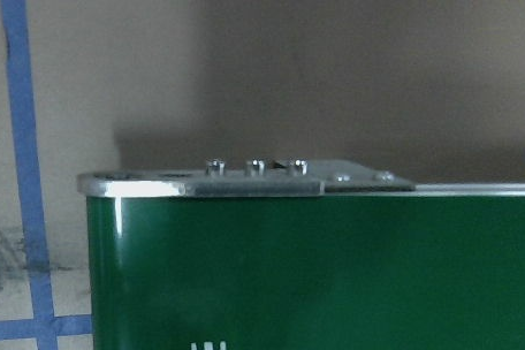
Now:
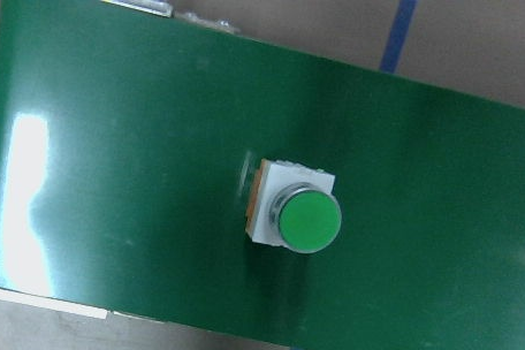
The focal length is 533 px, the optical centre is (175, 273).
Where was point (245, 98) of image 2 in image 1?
[436, 266]
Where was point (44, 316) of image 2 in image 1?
out of view
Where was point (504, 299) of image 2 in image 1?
out of view
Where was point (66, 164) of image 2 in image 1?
out of view
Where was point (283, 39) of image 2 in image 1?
[416, 142]
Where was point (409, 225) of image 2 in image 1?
out of view
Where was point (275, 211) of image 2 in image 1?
moved
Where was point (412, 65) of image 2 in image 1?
out of view
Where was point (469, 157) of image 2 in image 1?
out of view
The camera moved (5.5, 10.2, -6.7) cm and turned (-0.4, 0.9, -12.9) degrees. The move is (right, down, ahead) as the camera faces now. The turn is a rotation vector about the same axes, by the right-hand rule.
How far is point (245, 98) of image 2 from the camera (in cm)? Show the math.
Same point in image 1: (436, 266)
Lens distortion: small
With the camera's turn undone = (436, 266) rotated by (0.4, -0.9, 12.9) degrees = (421, 319)
Disparity in y = 319 - 98 = 221 px
Pixels from centre = 319 - 273 = 46 px
Depth = (focal length * move down - pixels from centre * move ahead) / disparity = (533 * 10.2 - 46 * (-6.7)) / 221 = (5436.6 - (-308.2)) / 221 = 5744.8 / 221 = 26.0 cm
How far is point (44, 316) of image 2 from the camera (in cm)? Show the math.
Same point in image 1: out of view, so can't triangulate
Depth by eye ≈ 36.8 cm
